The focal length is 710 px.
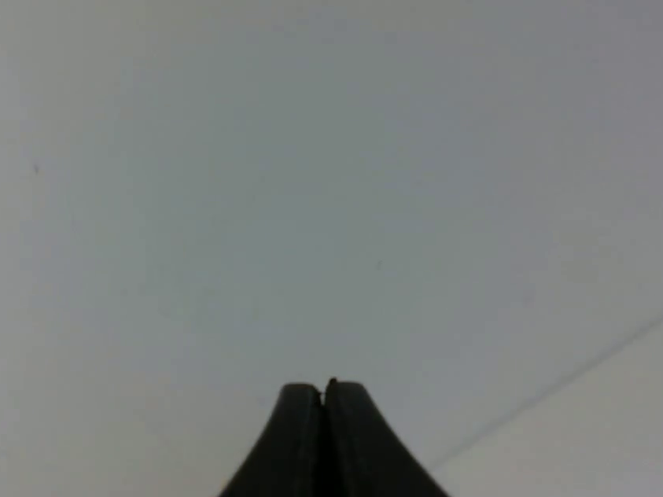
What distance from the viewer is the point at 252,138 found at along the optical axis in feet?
1.610

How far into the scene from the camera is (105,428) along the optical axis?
551 millimetres

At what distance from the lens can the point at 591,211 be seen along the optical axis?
521mm

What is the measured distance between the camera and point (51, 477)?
0.563 m

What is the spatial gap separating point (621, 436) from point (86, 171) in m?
0.408

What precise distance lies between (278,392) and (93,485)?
17.2cm

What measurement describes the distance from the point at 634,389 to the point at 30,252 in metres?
0.446

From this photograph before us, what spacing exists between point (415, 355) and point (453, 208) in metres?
0.117

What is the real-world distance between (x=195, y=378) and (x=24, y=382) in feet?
0.437

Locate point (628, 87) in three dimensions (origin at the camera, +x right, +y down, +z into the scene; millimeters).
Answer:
(199, -108, 496)

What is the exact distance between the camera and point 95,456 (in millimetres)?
558

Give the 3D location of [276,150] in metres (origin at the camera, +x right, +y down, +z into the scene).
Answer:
(-0.038, -0.068, 0.494)

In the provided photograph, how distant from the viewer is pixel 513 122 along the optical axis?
1.634 feet

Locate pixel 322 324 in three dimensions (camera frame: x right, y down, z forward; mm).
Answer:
(-6, 56, 530)

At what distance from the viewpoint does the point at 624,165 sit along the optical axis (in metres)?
0.510

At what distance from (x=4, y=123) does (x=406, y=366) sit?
13.41 inches

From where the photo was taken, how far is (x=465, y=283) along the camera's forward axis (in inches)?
20.84

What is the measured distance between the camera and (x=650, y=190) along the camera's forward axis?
51.8 centimetres
